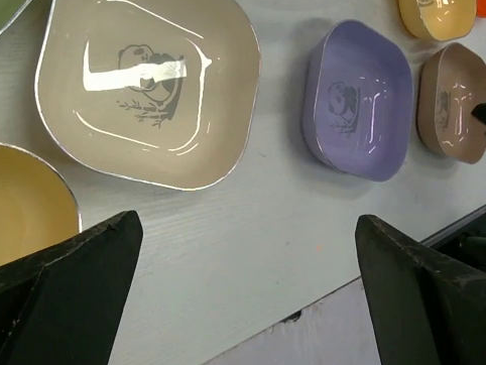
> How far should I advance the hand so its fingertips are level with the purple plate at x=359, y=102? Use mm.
251 mm.
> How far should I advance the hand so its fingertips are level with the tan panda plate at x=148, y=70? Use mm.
156 mm.
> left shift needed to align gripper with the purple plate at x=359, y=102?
No.
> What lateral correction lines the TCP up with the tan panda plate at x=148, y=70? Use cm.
Left: 7.6 cm.
